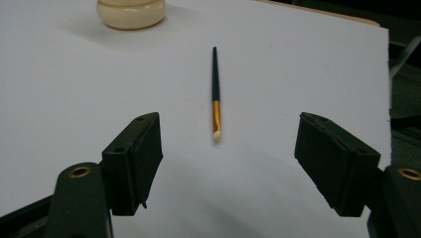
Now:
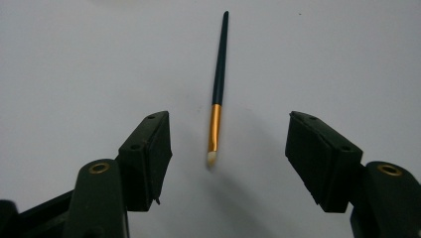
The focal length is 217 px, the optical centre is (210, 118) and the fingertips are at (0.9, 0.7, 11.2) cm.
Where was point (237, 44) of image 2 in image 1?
[226, 66]
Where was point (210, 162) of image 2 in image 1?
[216, 140]
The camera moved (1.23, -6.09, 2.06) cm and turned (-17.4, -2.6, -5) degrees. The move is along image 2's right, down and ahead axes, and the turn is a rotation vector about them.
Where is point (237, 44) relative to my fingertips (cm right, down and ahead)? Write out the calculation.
Same point in image 1: (226, 66)
Lens distortion: small
Without the rotation = (226, 66) rotated by (17.4, 2.6, 5) degrees = (247, -10)
Parallax in y = -10 - 44 = -54 px
Pixels from centre = -10 - 118 = -128 px
Depth = (focal length * move down - pixels from centre * move ahead) / parallax = (217 * (-6.09) - (-128) * 2.06) / (-54) = (-1321.53 - (-263.68)) / (-54) = -1057.85 / (-54) = 19.6 cm
Right of the camera = (x - centre x) * depth / focal length = (237 - 210) * 19.6 / 217 = 2.4 cm
Down from the camera = (y - centre y) * depth / focal length = (44 - 118) * 19.6 / 217 = -6.7 cm
Offset = (right, down, depth) - fingertips = (2.4, -6.7, 19.6) - (0.9, 0.7, 11.2) = (1.5, -7.4, 8.4) cm
Between the fingers? no
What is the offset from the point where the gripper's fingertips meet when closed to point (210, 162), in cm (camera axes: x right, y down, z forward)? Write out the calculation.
Same point in image 1: (216, 140)
Lens distortion: small
Without the rotation = (216, 140) rotated by (17.4, 2.6, 5) degrees = (227, 74)
Parallax in y = 74 - 162 = -88 px
Pixels from centre = 74 - 118 = -44 px
Depth = (focal length * move down - pixels from centre * move ahead) / parallax = (217 * (-6.09) - (-44) * 2.06) / (-88) = (-1321.53 - (-90.64)) / (-88) = -1230.89 / (-88) = 14.0 cm
Right of the camera = (x - centre x) * depth / focal length = (210 - 210) * 14.0 / 217 = 0.0 cm
Down from the camera = (y - centre y) * depth / focal length = (162 - 118) * 14.0 / 217 = 2.8 cm
Offset = (right, down, depth) - fingertips = (0.0, 2.8, 14.0) - (0.9, 0.7, 11.2) = (-0.9, 2.1, 2.8) cm
Between the fingers? no
